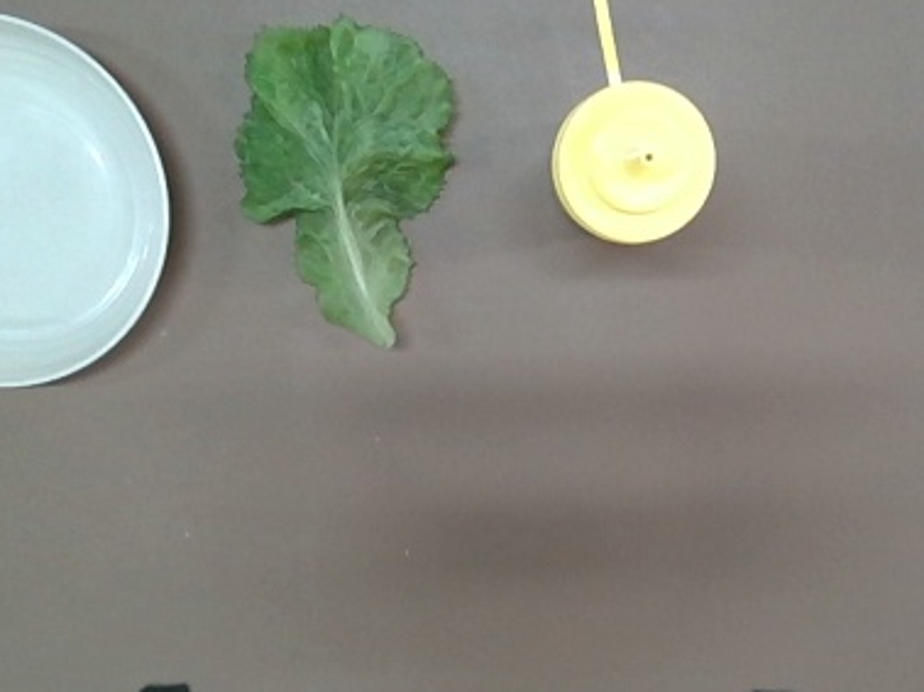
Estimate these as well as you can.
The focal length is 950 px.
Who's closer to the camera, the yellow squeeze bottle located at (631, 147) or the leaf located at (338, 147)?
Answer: yellow squeeze bottle
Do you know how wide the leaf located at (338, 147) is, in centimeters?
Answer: 11.1
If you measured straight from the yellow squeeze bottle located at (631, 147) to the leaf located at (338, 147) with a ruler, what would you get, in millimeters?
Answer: 211
